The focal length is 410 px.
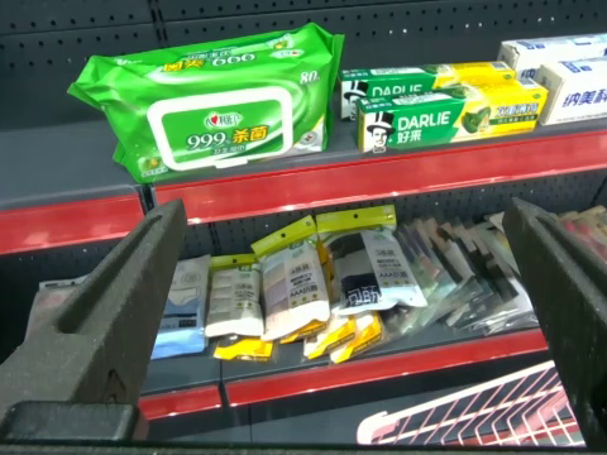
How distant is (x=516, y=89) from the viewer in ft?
1.35

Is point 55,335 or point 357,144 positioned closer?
point 55,335

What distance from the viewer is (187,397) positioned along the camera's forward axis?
0.78 metres

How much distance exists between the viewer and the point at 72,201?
15.39 inches

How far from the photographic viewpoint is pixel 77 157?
0.43 metres

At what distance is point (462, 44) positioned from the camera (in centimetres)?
62.9

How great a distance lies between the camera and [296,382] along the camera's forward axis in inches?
33.75

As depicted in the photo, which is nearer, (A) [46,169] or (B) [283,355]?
(A) [46,169]

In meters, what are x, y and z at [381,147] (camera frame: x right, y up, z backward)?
(0.078, 0.080, -0.411)

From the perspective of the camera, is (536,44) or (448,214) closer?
(536,44)

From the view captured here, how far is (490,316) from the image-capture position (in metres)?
1.02

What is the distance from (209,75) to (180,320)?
56.3 cm

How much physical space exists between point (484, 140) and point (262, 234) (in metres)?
0.57

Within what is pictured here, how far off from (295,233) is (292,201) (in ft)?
1.52

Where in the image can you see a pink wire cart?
(478, 411)

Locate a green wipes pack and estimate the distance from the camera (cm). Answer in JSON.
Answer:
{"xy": [218, 94], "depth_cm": 34.1}

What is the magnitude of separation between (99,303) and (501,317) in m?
1.11

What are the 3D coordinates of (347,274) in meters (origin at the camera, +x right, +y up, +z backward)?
(0.091, -0.099, -0.860)

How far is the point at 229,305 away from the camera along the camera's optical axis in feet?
2.68
